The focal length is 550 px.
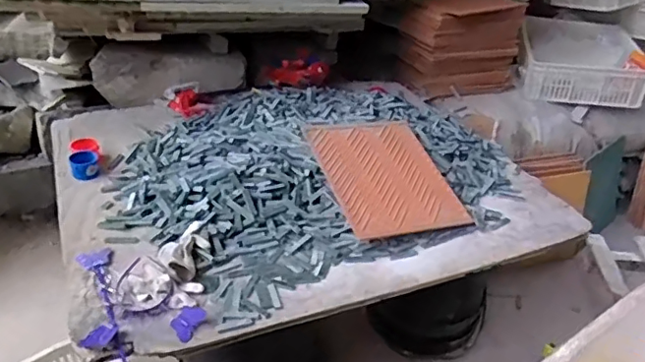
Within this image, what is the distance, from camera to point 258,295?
100.5cm

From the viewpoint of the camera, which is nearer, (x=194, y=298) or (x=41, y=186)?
(x=194, y=298)

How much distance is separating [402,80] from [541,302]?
0.85 m

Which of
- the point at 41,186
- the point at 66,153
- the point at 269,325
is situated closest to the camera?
the point at 269,325

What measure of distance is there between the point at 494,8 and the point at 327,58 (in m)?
0.59

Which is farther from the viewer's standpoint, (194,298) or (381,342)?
(381,342)

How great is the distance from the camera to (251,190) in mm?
1165

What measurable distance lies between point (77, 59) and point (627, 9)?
2.30 meters

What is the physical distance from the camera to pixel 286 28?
159.6cm

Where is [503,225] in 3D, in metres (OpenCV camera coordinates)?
(0.409, 0.101, 1.231)

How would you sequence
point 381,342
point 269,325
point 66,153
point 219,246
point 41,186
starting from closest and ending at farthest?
point 269,325, point 219,246, point 66,153, point 381,342, point 41,186

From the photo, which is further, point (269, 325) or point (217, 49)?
point (217, 49)

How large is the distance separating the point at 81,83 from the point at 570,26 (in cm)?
206.6

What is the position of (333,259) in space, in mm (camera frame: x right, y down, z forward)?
(23, 155, 1092)

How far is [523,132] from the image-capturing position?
1753 millimetres

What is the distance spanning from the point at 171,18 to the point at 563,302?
136.0 cm

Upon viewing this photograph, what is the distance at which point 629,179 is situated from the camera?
213.1 cm

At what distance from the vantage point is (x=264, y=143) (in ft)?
4.24

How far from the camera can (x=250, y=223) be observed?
111.9 centimetres

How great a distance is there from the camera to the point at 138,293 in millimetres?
980

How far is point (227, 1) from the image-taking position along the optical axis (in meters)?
1.32

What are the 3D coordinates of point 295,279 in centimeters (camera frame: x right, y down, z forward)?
(-5.1, 18.8, 105.1)

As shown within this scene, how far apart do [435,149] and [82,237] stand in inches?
32.20
